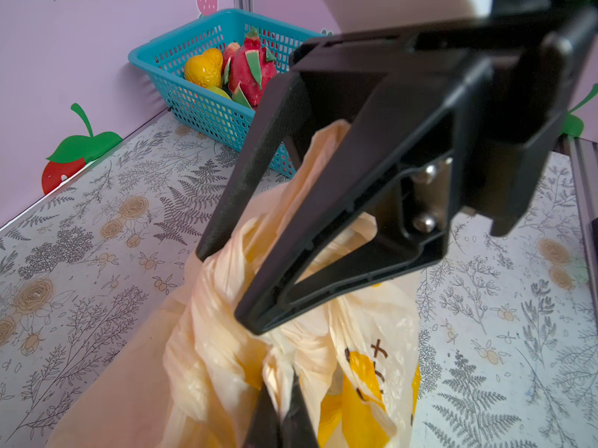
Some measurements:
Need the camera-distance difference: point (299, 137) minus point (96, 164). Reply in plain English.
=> -284 millimetres.
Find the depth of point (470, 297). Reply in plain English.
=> 322 millimetres, roughly.
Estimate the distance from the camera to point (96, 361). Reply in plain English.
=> About 240 millimetres.
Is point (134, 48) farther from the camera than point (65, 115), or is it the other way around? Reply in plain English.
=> That's point (134, 48).
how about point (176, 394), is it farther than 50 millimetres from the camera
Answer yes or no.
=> Yes.
